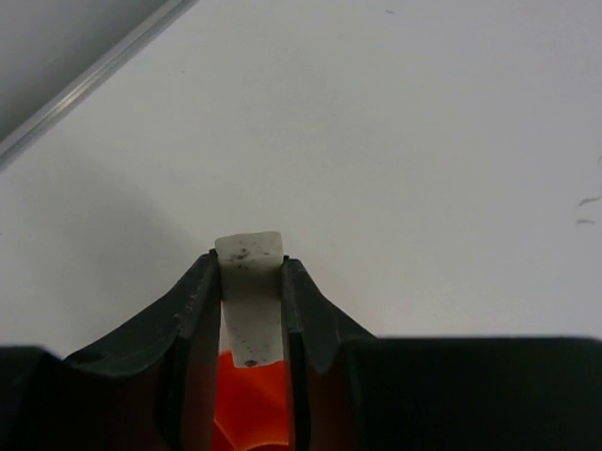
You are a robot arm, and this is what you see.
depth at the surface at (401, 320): 35 cm.
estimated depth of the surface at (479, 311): 35 cm.
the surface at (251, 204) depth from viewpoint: 36 cm.
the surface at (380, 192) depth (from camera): 37 cm.
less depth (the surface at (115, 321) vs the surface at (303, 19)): The surface at (115, 321).
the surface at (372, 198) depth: 37 cm.
